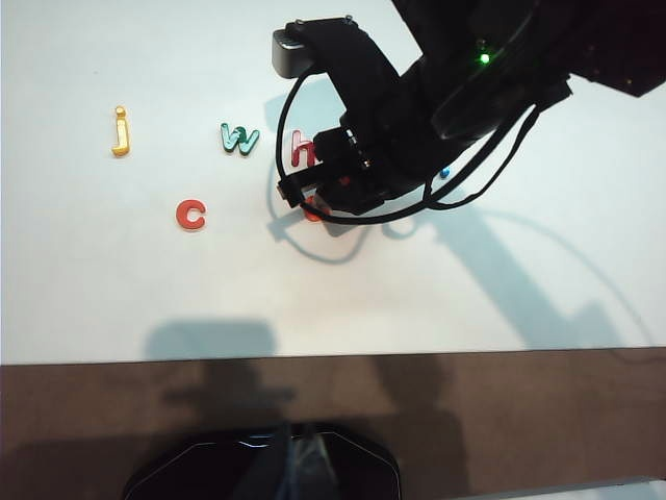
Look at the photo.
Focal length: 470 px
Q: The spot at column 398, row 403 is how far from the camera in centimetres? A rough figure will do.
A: 96 cm.
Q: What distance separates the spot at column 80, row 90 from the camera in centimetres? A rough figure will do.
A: 40 cm.
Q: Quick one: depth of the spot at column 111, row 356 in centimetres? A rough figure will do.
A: 35 cm.
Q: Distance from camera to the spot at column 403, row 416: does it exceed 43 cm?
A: Yes.
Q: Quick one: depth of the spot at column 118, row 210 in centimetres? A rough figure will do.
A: 38 cm.
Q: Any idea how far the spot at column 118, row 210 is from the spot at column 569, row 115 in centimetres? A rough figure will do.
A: 42 cm.
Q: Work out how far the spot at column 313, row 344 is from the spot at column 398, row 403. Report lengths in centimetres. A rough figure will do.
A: 65 cm.
